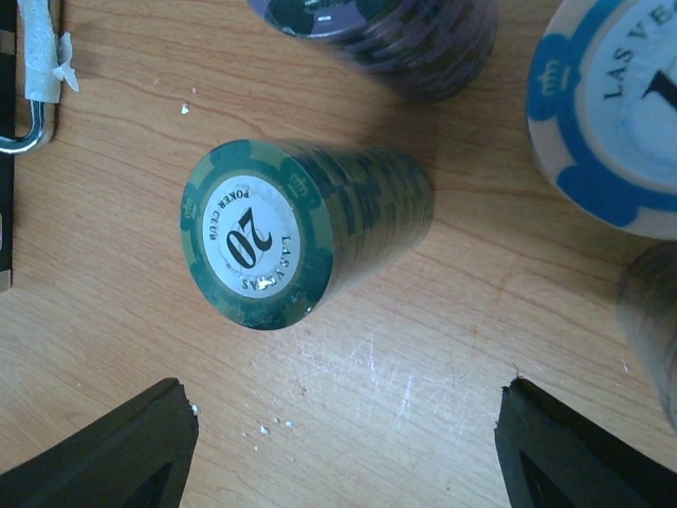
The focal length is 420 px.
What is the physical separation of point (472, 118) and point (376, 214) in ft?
0.180

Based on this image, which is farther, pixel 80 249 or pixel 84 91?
pixel 80 249

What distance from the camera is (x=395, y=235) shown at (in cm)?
10.7

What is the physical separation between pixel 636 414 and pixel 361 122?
0.123 meters

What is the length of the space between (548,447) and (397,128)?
0.330 feet

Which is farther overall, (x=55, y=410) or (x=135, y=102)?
(x=55, y=410)

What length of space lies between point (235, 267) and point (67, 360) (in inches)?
8.70

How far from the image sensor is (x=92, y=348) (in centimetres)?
23.3

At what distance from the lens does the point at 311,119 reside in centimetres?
14.9

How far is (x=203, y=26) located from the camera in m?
0.163

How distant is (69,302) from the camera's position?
0.236 metres

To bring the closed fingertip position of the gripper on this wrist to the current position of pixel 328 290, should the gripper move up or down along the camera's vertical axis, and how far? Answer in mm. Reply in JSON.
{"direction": "up", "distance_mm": 27}

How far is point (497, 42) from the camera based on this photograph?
0.119 metres

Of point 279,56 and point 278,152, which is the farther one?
point 279,56

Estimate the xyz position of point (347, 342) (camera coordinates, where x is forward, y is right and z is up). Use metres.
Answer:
(0.158, 0.003, -0.034)

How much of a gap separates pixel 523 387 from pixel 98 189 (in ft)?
0.690

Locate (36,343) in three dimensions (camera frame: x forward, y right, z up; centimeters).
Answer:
(26.0, -19.2, -5.7)

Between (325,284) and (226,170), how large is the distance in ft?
0.102

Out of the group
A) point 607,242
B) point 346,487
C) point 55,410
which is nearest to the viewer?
point 607,242

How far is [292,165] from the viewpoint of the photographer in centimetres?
7.8

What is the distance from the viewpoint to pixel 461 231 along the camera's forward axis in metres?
0.132

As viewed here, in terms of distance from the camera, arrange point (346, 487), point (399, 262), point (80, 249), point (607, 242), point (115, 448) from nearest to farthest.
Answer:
point (115, 448)
point (607, 242)
point (399, 262)
point (346, 487)
point (80, 249)

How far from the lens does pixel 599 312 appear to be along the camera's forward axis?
0.390 feet

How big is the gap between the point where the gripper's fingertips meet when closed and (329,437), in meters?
0.085

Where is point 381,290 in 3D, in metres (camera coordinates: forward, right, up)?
(0.148, 0.015, -0.013)

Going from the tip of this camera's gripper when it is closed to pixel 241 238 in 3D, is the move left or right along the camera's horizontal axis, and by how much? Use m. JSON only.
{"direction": "left", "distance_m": 0.021}

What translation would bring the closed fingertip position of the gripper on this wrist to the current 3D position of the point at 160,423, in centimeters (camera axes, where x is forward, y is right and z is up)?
(-1.8, -3.5, 0.2)
